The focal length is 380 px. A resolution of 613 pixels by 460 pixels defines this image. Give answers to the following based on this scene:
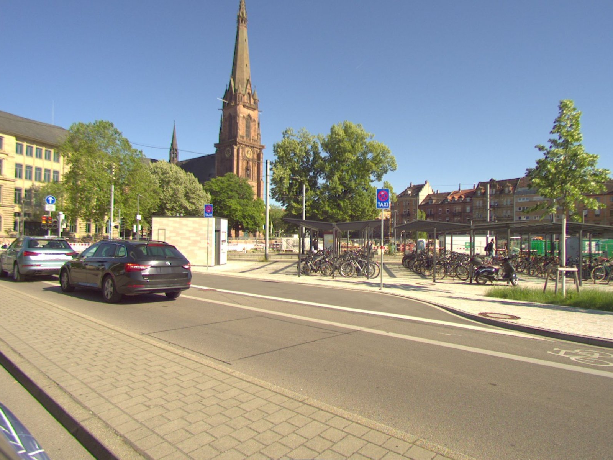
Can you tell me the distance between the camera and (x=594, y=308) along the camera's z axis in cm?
966

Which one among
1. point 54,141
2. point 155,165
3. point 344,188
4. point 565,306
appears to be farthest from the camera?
point 54,141

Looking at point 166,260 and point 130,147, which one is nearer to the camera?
point 166,260

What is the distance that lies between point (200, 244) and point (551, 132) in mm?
17591

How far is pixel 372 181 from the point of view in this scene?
6161 centimetres

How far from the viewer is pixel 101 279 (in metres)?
9.03

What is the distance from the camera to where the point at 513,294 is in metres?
11.5

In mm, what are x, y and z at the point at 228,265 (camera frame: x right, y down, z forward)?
(-5129, 2228, 25091)

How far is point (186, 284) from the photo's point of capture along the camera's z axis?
9.24m

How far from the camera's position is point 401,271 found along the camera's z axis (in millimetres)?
21194

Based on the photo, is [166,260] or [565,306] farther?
[565,306]

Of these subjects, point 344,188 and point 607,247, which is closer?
point 607,247

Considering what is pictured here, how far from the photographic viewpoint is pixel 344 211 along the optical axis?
2339 inches

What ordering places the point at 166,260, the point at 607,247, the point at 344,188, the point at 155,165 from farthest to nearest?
the point at 155,165 → the point at 344,188 → the point at 607,247 → the point at 166,260

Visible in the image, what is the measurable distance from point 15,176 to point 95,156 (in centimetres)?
1784

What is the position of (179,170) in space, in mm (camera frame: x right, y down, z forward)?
(-24673, -11200, 74251)

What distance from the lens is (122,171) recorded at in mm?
61689

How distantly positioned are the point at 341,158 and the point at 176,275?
53648 mm

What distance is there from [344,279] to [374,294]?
5287 millimetres

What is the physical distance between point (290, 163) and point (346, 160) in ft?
31.3

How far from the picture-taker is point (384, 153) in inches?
2356

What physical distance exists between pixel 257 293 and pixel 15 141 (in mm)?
77607

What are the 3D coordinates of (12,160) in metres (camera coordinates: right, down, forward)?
(-51.80, -11.79, 67.43)
